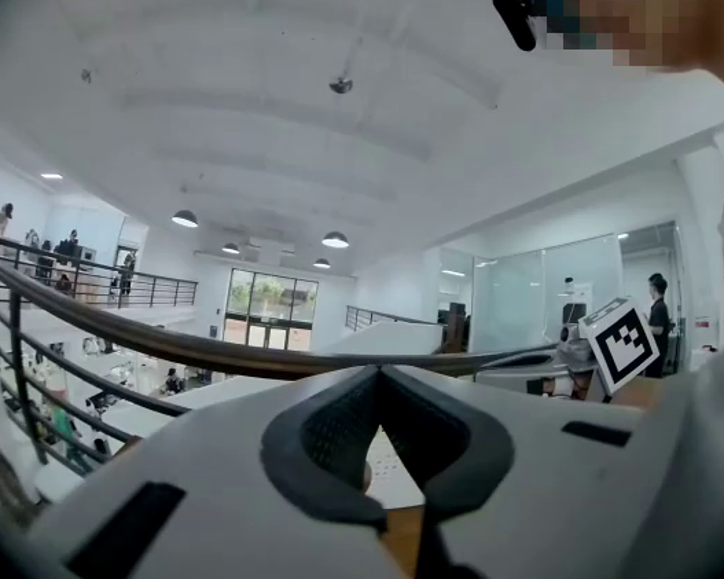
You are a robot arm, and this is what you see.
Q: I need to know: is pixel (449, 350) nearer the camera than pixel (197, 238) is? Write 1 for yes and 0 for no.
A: 1
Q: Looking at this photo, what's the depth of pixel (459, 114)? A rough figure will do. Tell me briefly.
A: From the lens, pixel (459, 114) is about 199 centimetres away.
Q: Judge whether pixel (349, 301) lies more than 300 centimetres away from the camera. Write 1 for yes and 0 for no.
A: 1
